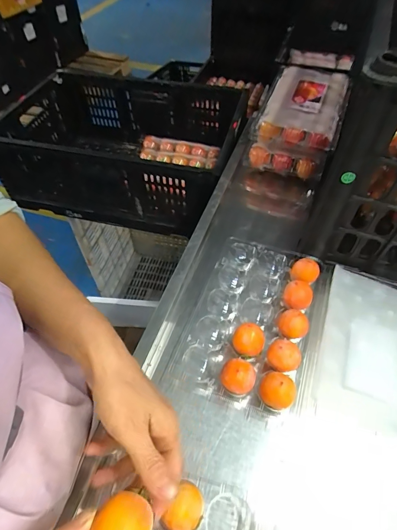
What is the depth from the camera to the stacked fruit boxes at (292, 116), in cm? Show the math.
Edges: (314, 69), (281, 174)
Actual size parallel to the image plane: about 22.0 cm
Apparent size = sqrt((314 - 281)^2 + (174 - 69)^2) = 110 px
Focal length: about 330 px
Distance = focal length * actual size / apparent size = 330 * 22.0 / 110 = 66.0 cm
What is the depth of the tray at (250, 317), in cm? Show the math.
Edges: (270, 249), (235, 407)
Actual size parallel to the image plane: about 21.8 cm
Apparent size = sqrt((270 - 235)^2 + (407 - 249)^2) = 162 px
Distance = focal length * actual size / apparent size = 330 * 21.8 / 162 = 44.4 cm
